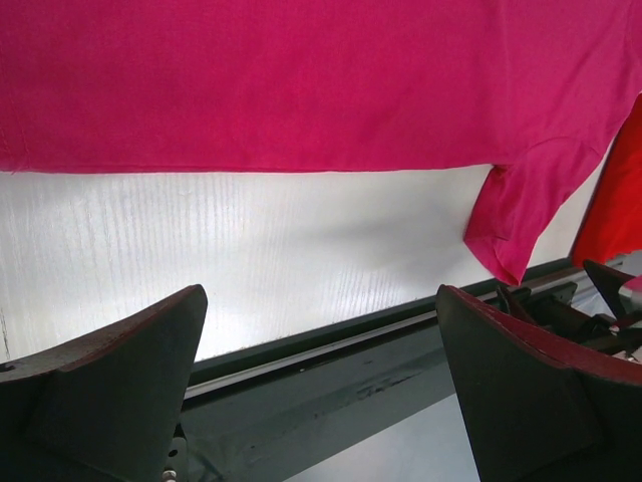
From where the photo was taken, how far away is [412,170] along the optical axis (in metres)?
0.309

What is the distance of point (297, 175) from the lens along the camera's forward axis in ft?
0.818

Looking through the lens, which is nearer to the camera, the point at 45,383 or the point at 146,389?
the point at 45,383

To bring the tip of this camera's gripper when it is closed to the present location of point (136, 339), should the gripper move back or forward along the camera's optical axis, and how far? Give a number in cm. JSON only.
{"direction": "back", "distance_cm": 5.3}

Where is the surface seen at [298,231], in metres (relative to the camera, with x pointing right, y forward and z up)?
(-0.017, 0.268, 0.011)

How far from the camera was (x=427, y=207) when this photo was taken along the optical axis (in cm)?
33.8

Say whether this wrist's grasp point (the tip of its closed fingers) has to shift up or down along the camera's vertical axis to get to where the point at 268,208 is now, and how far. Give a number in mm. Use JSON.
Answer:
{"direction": "up", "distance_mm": 41}

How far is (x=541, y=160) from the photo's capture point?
1.326 feet

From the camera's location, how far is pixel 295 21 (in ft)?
0.683

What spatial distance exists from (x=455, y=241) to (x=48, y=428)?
1.196ft

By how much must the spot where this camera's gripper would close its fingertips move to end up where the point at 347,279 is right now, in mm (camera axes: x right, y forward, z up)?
(21, 167, -9)

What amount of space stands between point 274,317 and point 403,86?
0.608 ft

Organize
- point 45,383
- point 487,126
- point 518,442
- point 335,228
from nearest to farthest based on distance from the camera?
1. point 45,383
2. point 518,442
3. point 335,228
4. point 487,126

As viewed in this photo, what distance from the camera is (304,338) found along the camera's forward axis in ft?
1.035

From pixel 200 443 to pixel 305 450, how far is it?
0.392 ft

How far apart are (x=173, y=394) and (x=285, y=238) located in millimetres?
156

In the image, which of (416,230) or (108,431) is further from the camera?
(416,230)

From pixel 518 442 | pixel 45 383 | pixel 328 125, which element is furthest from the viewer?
pixel 328 125

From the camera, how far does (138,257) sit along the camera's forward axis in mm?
213

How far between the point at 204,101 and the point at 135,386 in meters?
0.149

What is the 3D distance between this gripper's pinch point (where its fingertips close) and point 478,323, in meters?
0.061

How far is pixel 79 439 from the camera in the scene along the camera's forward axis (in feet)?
0.243

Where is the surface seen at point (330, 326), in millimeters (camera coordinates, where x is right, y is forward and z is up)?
(6, 327, -66)

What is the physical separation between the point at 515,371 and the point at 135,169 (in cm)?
18.2

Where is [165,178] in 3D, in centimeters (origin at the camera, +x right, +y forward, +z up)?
(-8.3, 20.4, 3.6)

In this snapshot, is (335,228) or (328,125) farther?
(335,228)

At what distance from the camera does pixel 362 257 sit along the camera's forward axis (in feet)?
1.036
